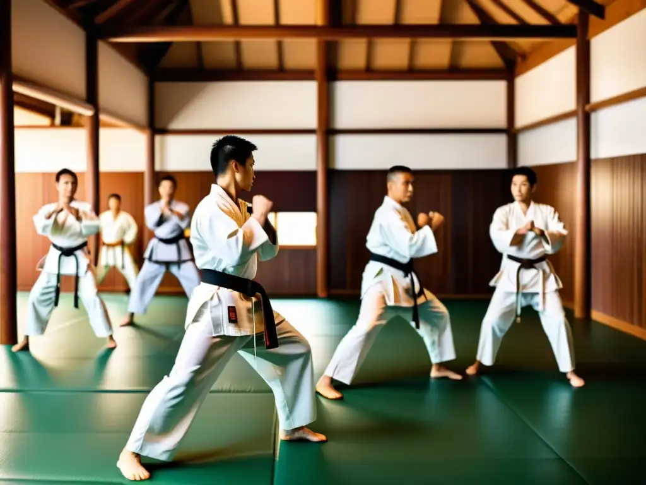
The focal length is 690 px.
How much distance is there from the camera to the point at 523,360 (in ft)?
16.0

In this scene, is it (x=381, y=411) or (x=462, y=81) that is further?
(x=462, y=81)

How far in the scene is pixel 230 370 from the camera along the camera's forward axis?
4.49 metres

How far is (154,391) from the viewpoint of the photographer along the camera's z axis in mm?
2723

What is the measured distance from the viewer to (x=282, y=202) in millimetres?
8781

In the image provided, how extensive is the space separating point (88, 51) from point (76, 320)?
2682mm

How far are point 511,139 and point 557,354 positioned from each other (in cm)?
491

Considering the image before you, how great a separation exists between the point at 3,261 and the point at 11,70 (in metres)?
1.43

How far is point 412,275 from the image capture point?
411 centimetres

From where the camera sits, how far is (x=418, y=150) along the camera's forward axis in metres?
8.70

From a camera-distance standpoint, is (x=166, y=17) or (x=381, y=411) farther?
(x=166, y=17)

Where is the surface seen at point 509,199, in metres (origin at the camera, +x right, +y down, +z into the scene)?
(2.32, -0.53, 8.58)

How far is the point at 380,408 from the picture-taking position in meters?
3.68

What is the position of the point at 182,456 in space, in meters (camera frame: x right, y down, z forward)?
(-0.59, 0.90, 2.92)

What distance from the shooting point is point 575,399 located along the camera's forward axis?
3.85m

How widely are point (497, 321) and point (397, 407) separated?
102cm

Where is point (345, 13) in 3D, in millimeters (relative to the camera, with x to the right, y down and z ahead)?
(271, -2767, 8344)

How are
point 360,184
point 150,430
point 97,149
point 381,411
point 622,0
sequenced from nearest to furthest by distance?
point 150,430 → point 381,411 → point 622,0 → point 97,149 → point 360,184

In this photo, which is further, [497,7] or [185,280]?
[497,7]

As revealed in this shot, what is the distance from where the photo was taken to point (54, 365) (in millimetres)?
4574

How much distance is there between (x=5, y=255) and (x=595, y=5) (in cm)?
548

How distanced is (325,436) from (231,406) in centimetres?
72

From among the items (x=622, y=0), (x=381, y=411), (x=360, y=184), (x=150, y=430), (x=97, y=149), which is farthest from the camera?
(x=360, y=184)
